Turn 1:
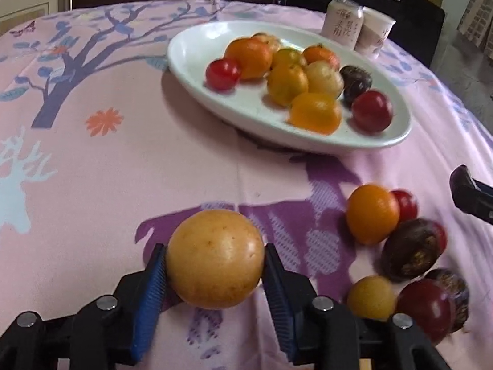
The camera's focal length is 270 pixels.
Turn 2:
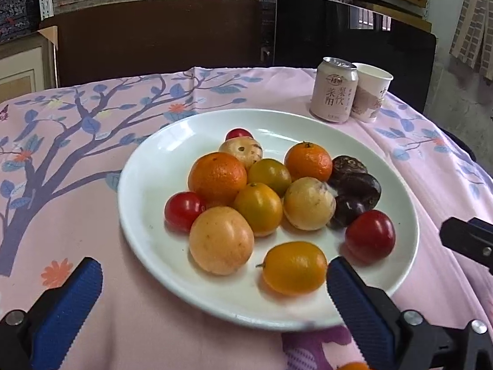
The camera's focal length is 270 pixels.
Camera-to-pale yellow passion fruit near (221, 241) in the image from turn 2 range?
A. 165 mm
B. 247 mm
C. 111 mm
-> A
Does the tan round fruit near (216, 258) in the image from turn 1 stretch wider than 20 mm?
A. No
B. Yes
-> B
